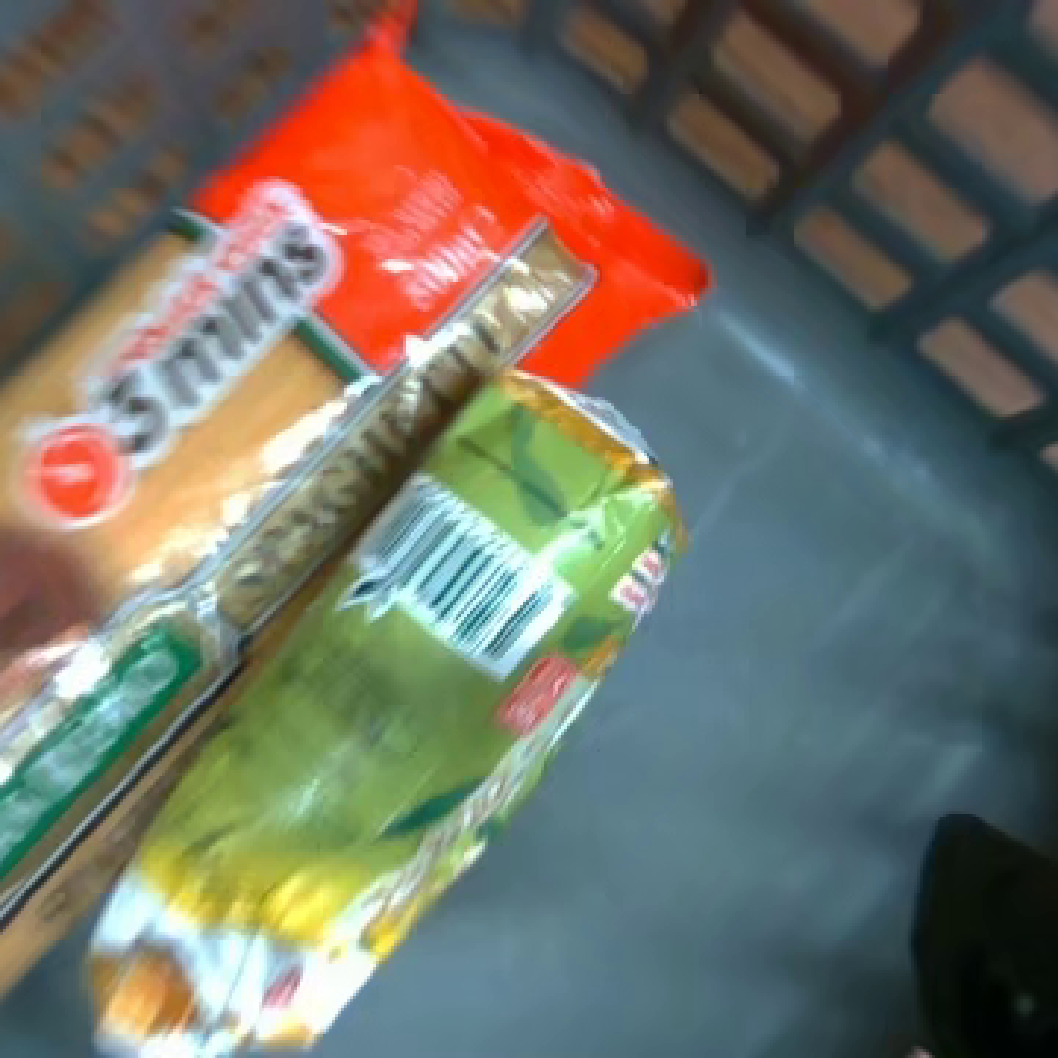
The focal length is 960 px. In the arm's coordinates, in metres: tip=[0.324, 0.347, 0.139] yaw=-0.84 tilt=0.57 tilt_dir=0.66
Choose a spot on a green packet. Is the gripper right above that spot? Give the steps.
Green packet: at (354, 783)
Going straight down, the gripper lands at: (395, 777)
Error right in the image ≈ -0.007 m
Error up in the image ≈ 0.000 m
Image right, in the arm's axes = (cos(yaw), sin(yaw)) = (cos(-0.84), sin(-0.84)) = (0.667, -0.745)
Image up, in the arm's axes = (-sin(yaw), cos(yaw)) = (0.745, 0.667)
Move = error right * image right + error up * image up = -0.007 * (0.667, -0.745) + 0.000 * (0.745, 0.667) = (-0.005, 0.005) m
Goal = tip + move = (0.324, 0.347) + (-0.005, 0.005) = (0.319, 0.352) m
Distance to move = sqrt((-0.005)^2 + 0.005^2) = 0.007 m
Lined up (within 0.02 m)? 0.007 < 0.02, so yes
